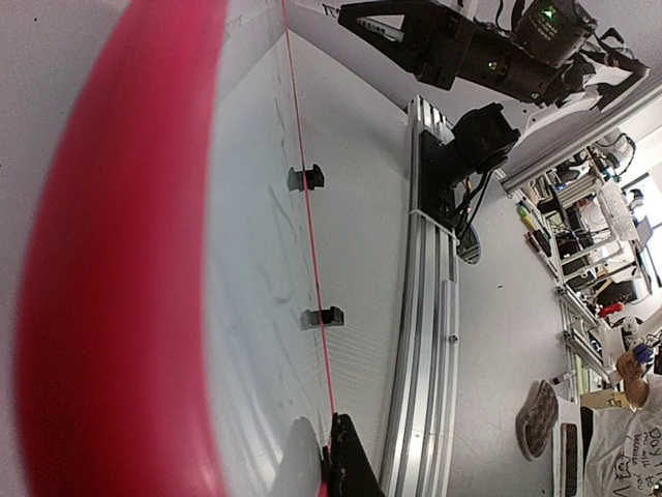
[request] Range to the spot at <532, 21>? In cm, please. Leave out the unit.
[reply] 22.1
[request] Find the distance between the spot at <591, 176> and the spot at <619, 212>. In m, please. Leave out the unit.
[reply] 1.268
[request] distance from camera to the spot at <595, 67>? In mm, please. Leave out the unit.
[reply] 246
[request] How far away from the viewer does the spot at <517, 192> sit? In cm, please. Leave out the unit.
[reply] 79.2
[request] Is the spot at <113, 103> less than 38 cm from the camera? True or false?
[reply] True.
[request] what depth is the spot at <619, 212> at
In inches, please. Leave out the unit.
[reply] 48.1
